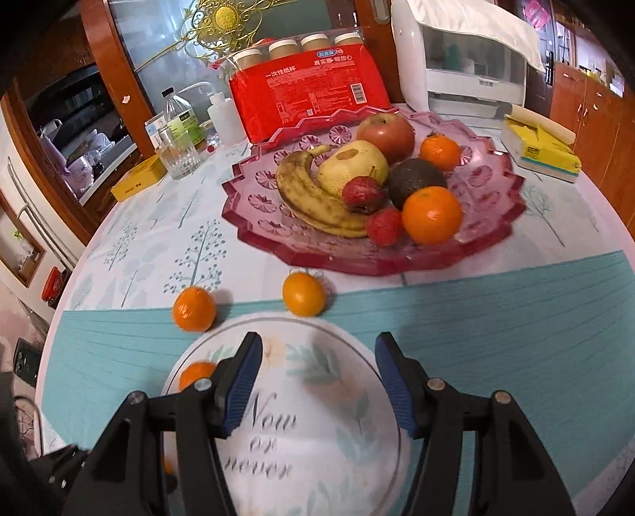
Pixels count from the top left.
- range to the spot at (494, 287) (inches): 6.5
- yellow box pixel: (139, 177)
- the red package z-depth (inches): 13.3
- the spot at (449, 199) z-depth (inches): 5.6
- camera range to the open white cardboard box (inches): no open white cardboard box in view
